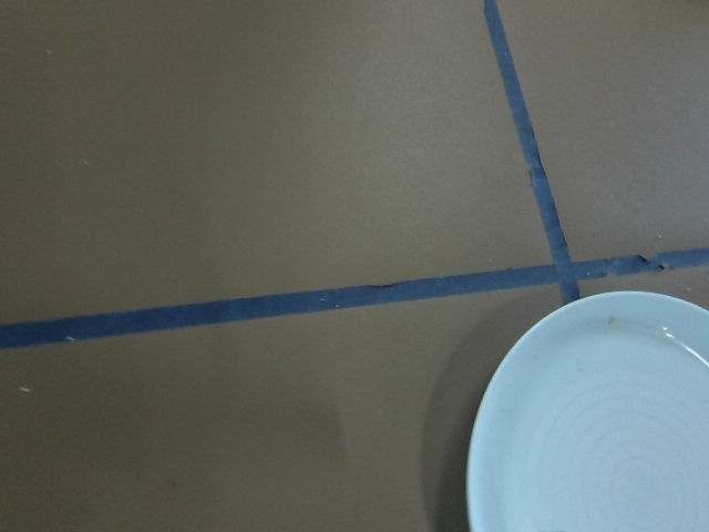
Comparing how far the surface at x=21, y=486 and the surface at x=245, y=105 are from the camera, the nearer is the surface at x=21, y=486.
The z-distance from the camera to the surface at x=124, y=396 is 212 mm.
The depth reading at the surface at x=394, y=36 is 285 mm.
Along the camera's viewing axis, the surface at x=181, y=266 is 230 mm out.
